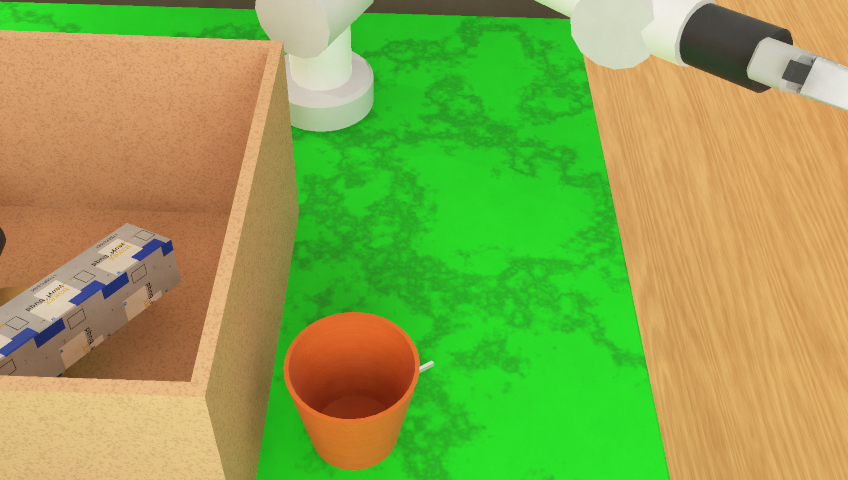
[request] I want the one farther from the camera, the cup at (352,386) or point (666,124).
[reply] Point (666,124).
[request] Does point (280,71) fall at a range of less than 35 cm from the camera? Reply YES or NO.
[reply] NO.
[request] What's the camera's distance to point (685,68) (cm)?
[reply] 222.4 cm.
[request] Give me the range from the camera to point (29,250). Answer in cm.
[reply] 72.0 cm.
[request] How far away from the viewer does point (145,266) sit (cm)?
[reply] 62.4 cm.
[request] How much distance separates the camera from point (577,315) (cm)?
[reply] 69.6 cm.
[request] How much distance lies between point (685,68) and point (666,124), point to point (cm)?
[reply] 23.8 cm.
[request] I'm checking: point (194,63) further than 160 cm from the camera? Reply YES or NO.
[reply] NO.
